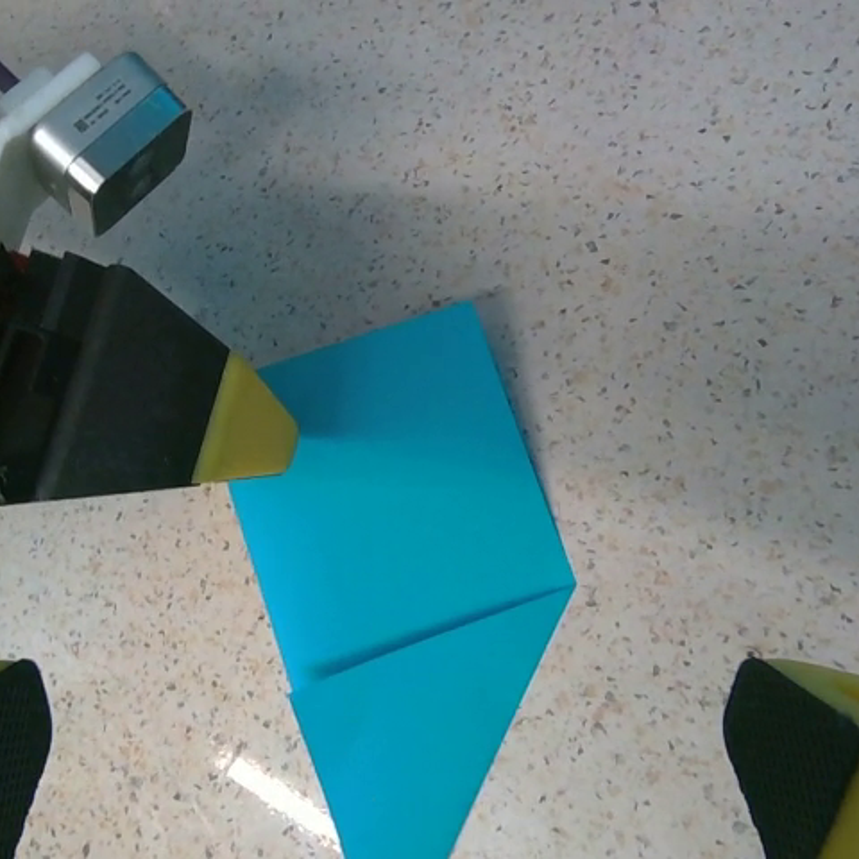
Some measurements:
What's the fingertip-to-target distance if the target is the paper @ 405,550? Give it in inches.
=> About 6.1 inches straight-line.
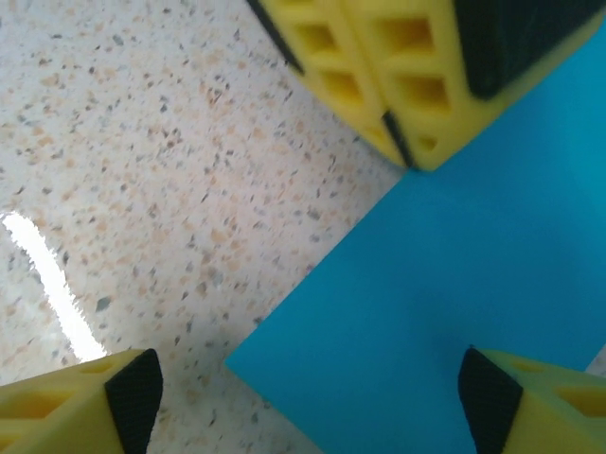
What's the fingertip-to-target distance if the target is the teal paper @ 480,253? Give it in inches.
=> About 3.1 inches straight-line.
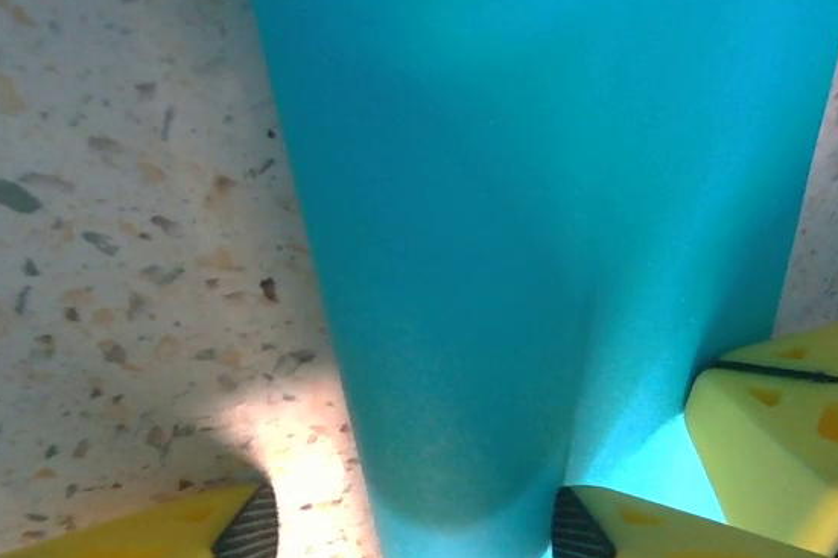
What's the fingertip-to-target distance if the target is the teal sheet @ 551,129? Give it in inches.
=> About 2.4 inches straight-line.
